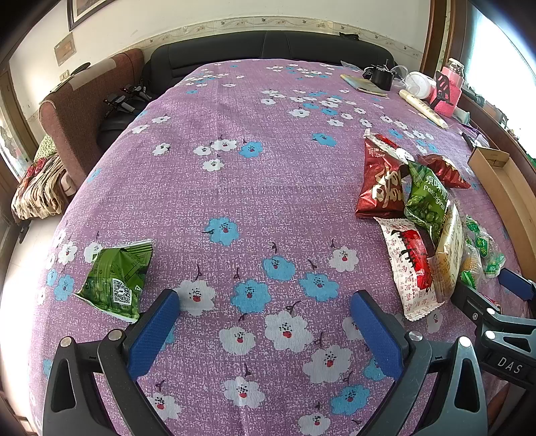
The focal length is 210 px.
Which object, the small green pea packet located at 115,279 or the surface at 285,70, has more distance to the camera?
surface at 285,70
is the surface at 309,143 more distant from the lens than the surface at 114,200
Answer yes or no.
yes
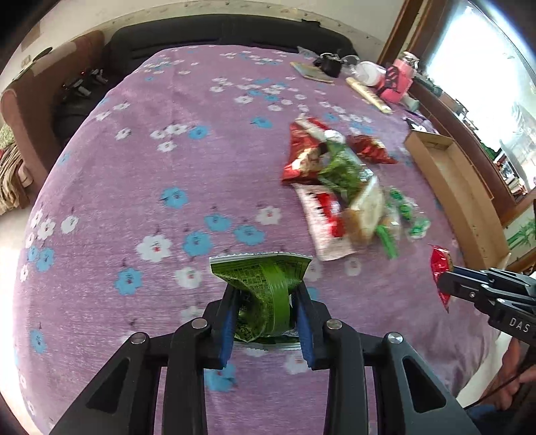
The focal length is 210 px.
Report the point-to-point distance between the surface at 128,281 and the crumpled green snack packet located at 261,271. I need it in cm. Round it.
10
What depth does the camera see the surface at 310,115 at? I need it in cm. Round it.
27
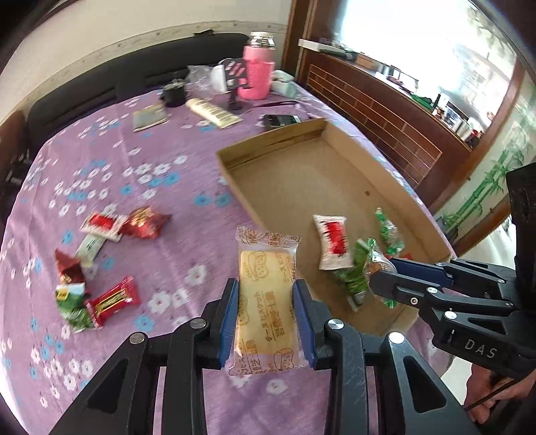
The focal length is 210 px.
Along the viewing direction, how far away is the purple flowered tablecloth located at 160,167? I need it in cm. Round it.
29
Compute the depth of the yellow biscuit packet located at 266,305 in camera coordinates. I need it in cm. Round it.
12
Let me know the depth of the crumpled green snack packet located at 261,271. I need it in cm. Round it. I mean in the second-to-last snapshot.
10
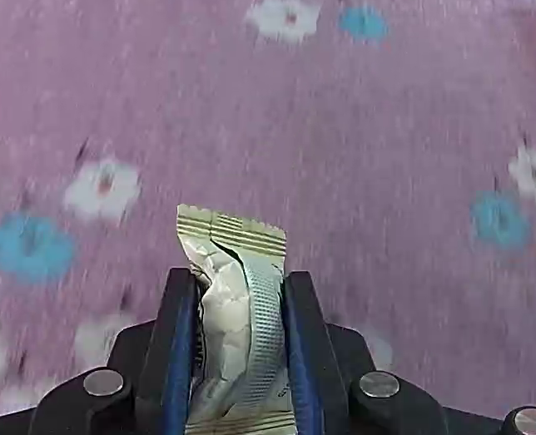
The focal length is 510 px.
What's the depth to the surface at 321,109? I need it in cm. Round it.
17
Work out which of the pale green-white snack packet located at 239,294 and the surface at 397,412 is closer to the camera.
surface at 397,412
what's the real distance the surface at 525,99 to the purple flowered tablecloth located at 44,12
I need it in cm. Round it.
19
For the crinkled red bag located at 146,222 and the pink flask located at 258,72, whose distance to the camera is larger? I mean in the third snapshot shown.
pink flask
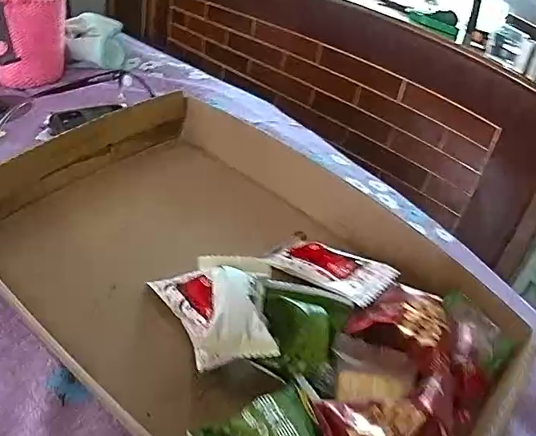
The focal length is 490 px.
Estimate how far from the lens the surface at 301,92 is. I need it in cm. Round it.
111
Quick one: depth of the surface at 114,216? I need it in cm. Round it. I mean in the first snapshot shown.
14
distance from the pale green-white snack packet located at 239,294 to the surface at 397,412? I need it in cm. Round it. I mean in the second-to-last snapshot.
4
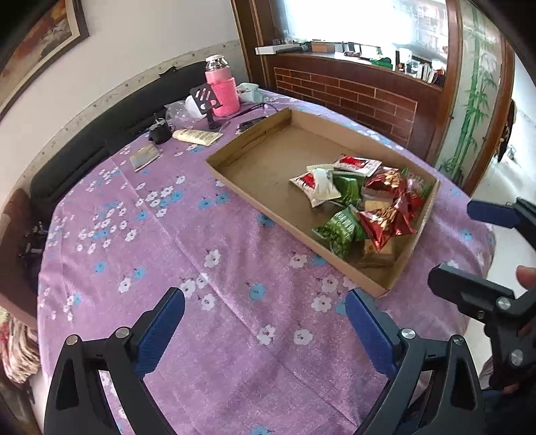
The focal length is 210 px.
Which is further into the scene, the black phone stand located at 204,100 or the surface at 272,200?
black phone stand located at 204,100
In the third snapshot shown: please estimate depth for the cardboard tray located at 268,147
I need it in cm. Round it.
29
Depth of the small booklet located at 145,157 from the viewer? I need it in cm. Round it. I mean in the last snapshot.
45
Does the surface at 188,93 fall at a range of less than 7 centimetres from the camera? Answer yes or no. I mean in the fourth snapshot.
no
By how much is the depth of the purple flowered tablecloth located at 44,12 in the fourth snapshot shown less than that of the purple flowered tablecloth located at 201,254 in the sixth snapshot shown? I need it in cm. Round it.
10
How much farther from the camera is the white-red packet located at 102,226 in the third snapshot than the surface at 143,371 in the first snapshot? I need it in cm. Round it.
15
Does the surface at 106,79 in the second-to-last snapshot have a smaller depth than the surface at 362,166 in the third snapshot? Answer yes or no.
no
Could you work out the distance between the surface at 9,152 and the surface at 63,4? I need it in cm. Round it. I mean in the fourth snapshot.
6
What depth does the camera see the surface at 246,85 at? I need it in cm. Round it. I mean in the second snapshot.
29
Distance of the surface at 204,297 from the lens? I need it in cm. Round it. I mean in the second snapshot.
13
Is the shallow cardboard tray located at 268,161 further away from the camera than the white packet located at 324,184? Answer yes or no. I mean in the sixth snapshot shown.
yes
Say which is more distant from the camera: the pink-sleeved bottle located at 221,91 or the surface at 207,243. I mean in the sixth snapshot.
pink-sleeved bottle located at 221,91
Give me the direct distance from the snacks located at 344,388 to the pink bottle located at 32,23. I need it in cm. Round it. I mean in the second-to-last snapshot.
47
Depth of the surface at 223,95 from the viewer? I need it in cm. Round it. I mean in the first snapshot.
28
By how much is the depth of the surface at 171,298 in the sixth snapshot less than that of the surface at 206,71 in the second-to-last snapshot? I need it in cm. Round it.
123
